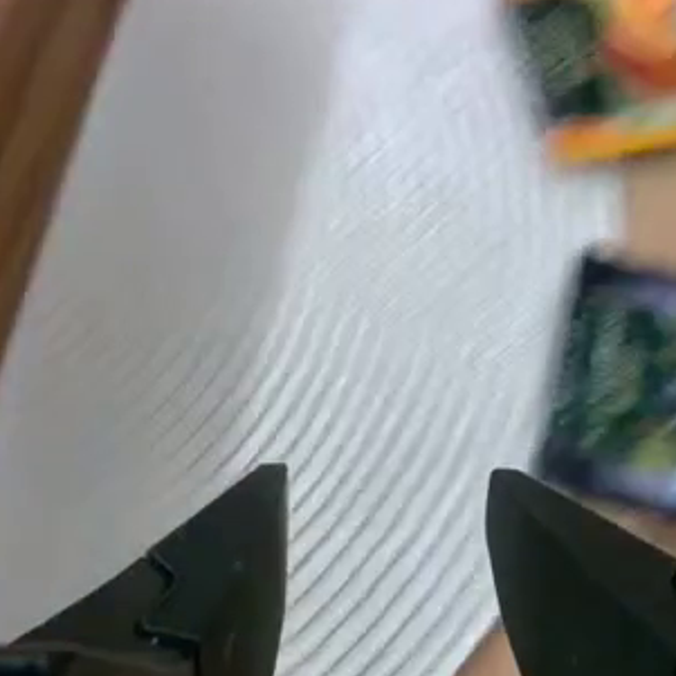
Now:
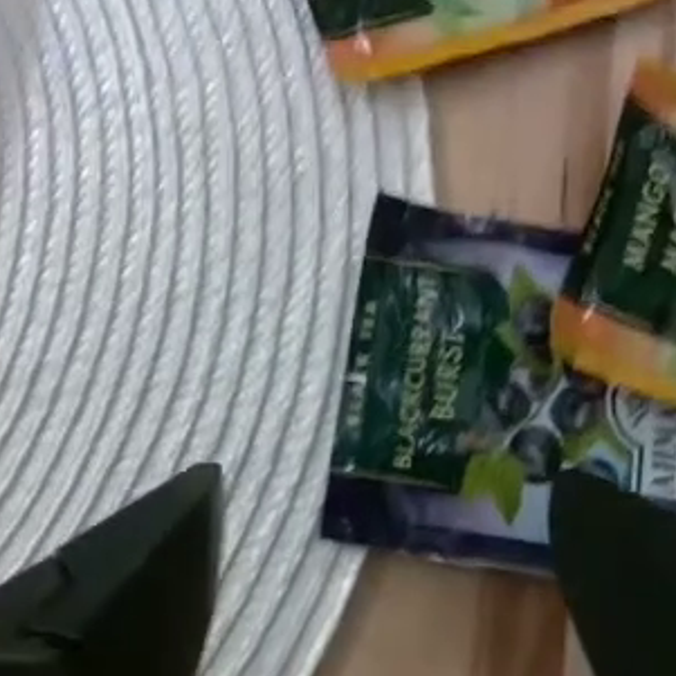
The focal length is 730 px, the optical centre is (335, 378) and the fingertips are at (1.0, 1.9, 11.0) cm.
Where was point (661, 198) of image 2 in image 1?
out of view
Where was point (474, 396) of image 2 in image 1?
[646, 397]
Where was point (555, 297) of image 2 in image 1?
out of view
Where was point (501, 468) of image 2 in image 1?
[661, 448]
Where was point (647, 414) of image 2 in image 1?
out of view
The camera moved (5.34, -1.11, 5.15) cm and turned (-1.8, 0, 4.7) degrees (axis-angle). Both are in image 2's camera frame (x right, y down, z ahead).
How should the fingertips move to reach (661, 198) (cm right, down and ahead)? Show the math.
In image 1: out of view, so can't triangulate
Estimated depth ~ 13.8 cm
Right of the camera = (x - centre x) * depth / focal length = (661 - 335) * 13.8 / 730 = 6.2 cm
Down from the camera = (y - centre y) * depth / focal length = (198 - 378) * 13.8 / 730 = -3.4 cm
Offset = (right, down, depth) - fingertips = (6.2, -3.4, 13.8) - (1.0, 1.9, 11.0) = (5.2, -5.3, 2.8) cm
Between the fingers? no
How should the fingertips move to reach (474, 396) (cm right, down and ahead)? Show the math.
In image 1: (646, 397)
Lens distortion: small
Corrected for the turn = (646, 397) rotated by (1.8, 0, -4.7) degrees = (646, 349)
Parallax in x = 646 - 474 = 172 px
Pixels from centre = 646 - 335 = 311 px
Depth = (focal length * move right - pixels from centre * move ahead) / parallax = (730 * 5.34 - 311 * 5.15) / 172 = (3898.2 - 1601.65) / 172 = 2296.55 / 172 = 13.4 cm
Right of the camera = (x - centre x) * depth / focal length = (474 - 335) * 13.4 / 730 = 2.6 cm
Down from the camera = (y - centre y) * depth / focal length = (396 - 378) * 13.4 / 730 = 0.3 cm
Offset = (right, down, depth) - fingertips = (2.6, 0.3, 13.4) - (1.0, 1.9, 11.0) = (1.6, -1.6, 2.4) cm
Between the fingers? no
